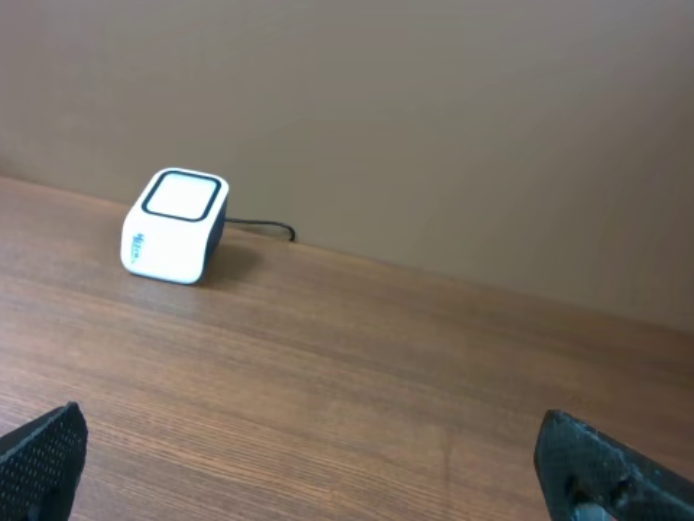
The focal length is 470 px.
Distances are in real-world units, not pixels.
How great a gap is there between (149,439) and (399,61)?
0.459 metres

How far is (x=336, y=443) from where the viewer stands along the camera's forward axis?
335mm

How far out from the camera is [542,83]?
20.90 inches

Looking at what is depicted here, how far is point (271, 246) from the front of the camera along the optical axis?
0.614 m

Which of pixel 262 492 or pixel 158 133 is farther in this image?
pixel 158 133

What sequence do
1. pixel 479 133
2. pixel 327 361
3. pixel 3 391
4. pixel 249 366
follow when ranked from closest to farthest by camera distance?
pixel 3 391 < pixel 249 366 < pixel 327 361 < pixel 479 133

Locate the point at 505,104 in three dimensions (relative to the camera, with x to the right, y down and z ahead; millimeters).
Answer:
(178, -176, 544)

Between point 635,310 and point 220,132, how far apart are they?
1.908 ft

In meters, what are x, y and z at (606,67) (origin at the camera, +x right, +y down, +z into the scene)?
(0.275, -0.206, 0.518)

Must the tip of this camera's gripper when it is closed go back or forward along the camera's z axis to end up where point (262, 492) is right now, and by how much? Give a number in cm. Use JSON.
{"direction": "forward", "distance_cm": 19.2}

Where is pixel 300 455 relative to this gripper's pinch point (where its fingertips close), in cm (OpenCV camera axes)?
(-2.5, 9.8, 22.4)

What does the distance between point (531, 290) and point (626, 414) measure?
0.218 metres

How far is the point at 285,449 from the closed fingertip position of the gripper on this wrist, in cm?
24.8

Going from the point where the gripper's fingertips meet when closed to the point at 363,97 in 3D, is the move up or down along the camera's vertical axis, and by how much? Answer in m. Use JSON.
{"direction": "up", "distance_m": 0.227}

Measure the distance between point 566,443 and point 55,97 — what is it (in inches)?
28.15

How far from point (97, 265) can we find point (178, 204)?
0.355ft

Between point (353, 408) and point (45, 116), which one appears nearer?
point (353, 408)

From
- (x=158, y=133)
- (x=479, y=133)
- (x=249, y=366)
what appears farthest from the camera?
(x=158, y=133)

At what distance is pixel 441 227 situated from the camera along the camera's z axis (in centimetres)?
61.4

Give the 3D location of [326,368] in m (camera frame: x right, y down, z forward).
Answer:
(-0.019, 0.094, 0.410)

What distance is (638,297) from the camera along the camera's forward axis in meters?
0.623

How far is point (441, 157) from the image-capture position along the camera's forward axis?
0.577m

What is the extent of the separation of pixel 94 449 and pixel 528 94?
1.759ft

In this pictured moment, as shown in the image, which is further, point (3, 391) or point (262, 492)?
point (3, 391)

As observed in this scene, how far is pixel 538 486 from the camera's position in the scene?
340 mm

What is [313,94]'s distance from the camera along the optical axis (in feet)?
1.846

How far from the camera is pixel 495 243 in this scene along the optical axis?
0.615 m
